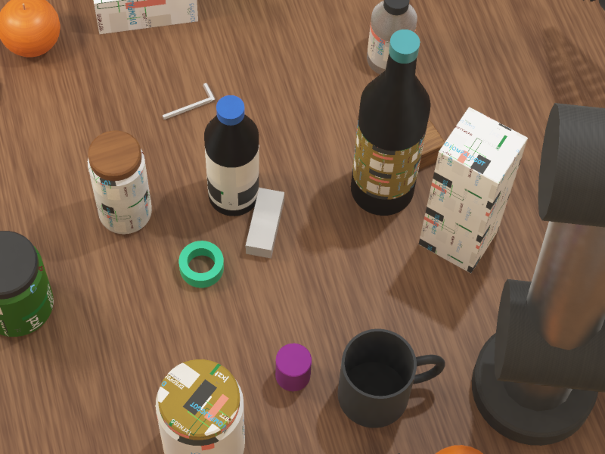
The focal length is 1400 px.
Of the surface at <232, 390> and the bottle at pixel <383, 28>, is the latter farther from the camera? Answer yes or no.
Yes

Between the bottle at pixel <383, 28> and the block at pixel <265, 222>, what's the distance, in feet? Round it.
1 ft

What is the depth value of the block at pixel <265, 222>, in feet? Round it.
5 ft

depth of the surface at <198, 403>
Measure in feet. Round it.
5 ft

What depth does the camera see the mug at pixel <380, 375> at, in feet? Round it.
5 ft

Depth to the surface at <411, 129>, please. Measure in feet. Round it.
5 ft

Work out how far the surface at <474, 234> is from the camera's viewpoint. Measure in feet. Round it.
5 ft

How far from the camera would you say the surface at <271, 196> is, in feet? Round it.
5 ft

